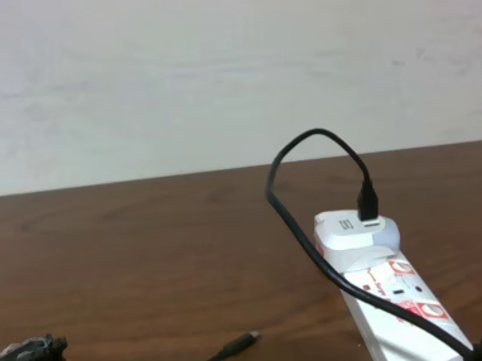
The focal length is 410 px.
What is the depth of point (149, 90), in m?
0.536
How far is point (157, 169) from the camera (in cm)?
59.2
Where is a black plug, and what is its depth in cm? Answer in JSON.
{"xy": [369, 200], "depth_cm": 33.8}
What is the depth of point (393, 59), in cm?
55.4
